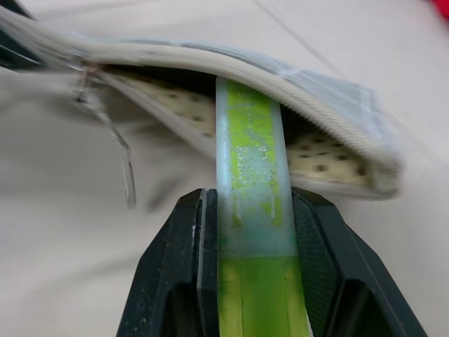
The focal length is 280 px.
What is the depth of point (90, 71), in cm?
10.1
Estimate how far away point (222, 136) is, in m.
0.10
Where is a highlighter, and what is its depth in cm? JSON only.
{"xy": [251, 210], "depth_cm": 8.6}
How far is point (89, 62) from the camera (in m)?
0.10
